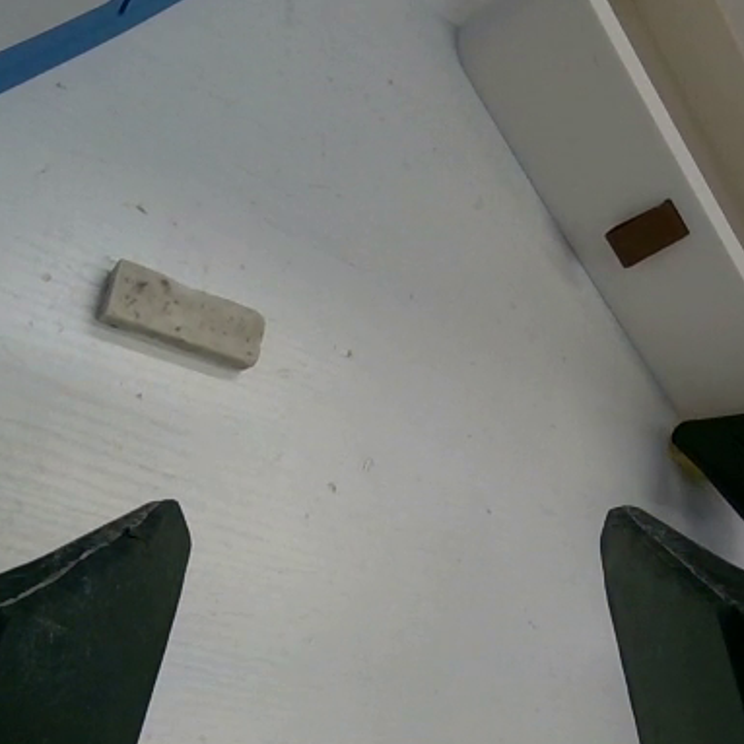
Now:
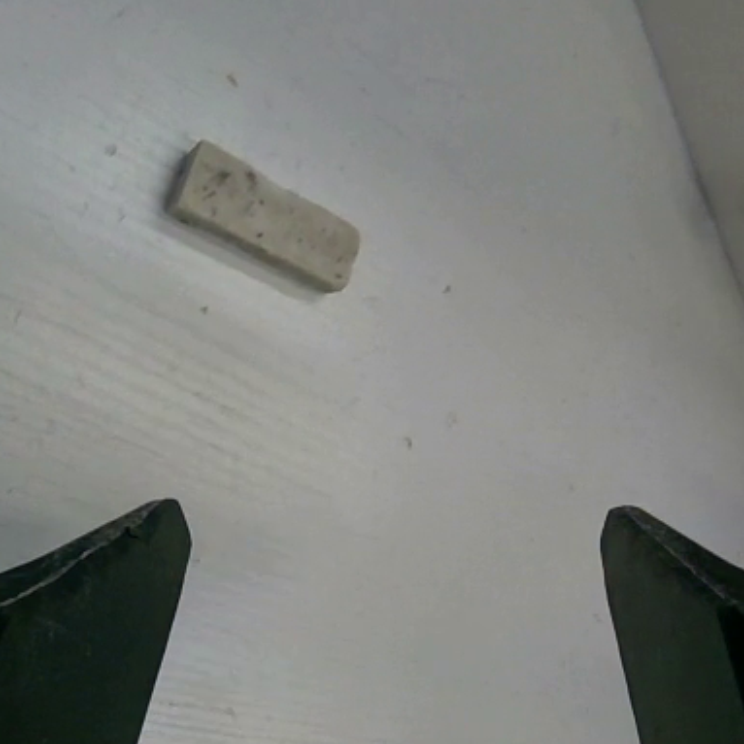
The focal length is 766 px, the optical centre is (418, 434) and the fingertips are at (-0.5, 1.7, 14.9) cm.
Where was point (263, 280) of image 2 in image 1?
[186, 365]
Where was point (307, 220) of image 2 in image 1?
[217, 312]
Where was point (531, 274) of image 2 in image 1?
[422, 332]
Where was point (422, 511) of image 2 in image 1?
[353, 545]
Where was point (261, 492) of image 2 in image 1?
[206, 543]
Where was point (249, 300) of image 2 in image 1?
[176, 383]
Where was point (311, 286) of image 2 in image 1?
[228, 365]
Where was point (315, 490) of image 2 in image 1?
[254, 536]
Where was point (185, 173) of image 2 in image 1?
[110, 288]
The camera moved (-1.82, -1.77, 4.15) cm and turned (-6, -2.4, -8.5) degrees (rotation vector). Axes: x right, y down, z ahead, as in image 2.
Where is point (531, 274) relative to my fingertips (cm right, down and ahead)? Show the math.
In image 1: (422, 332)
Lens distortion: small
With the camera's turn undone = (422, 332) rotated by (6, 2.4, 8.5) degrees = (476, 253)
Parallax in x = 476 − 531 = -55 px
Pixels from centre = 476 − 418 = 58 px
Depth = (focal length × move right − pixels from centre × move ahead) ÷ parallax = (766 × (-1.82) − 58 × 4.15) ÷ (-55) = (-1394.12 − 240.7) ÷ (-55) = -1634.82 ÷ (-55) = 29.7 cm
Right of the camera = (x − centre x) × depth ÷ focal length = (531 − 418) × 29.7 ÷ 766 = 4.4 cm
Down from the camera = (y − centre y) × depth ÷ focal length = (274 − 434) × 29.7 ÷ 766 = -6.2 cm
From the fingertips = (right, down, depth) − fingertips = (4.4, -6.2, 29.7) − (-0.5, 1.7, 14.9) = (4.9, -7.9, 14.8) cm
If I closed now, would that point be between the fingertips? no
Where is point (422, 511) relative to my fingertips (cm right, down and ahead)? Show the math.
In image 1: (353, 545)
Lens distortion: small
With the camera's turn undone = (353, 545) rotated by (6, 2.4, 8.5) degrees = (376, 456)
Parallax in y = 456 − 511 = -55 px
Pixels from centre = 456 − 434 = 22 px
Depth = (focal length × move down − pixels from centre × move ahead) ÷ parallax = (766 × (-1.77) − 22 × 4.15) ÷ (-55) = (-1355.82 − 91.3) ÷ (-55) = -1447.12 ÷ (-55) = 26.3 cm
Right of the camera = (x − centre x) × depth ÷ focal length = (422 − 418) × 26.3 ÷ 766 = 0.1 cm
Down from the camera = (y − centre y) × depth ÷ focal length = (511 − 434) × 26.3 ÷ 766 = 2.6 cm
From the fingertips = (right, down, depth) − fingertips = (0.1, 2.6, 26.3) − (-0.5, 1.7, 14.9) = (0.6, 0.9, 11.4) cm
If I closed now, would that point be between the fingertips? no
